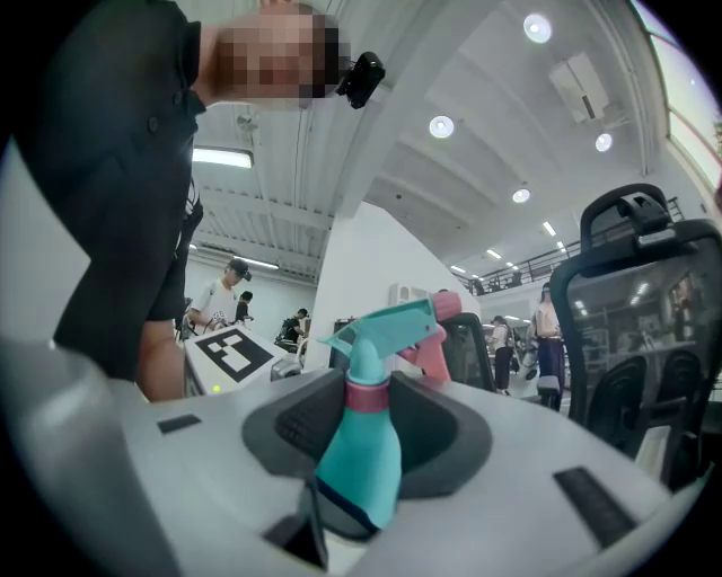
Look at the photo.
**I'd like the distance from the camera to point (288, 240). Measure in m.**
Its depth is about 3.444 m.

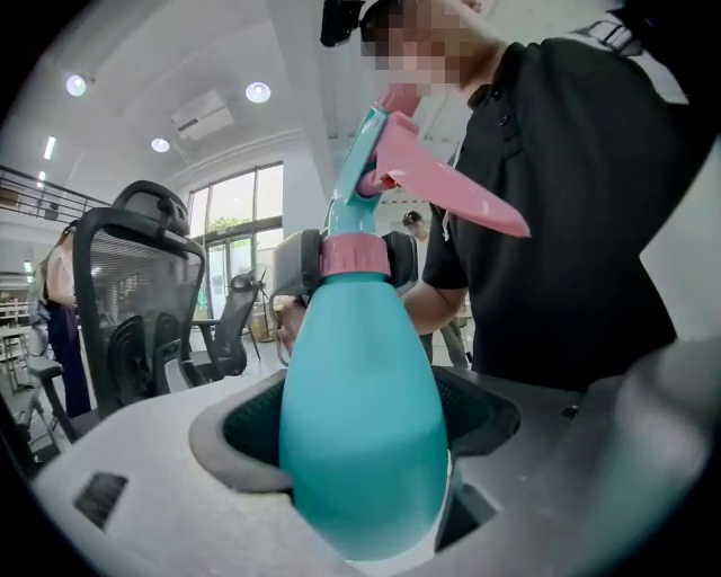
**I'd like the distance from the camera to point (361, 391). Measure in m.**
Its depth is about 0.066 m.

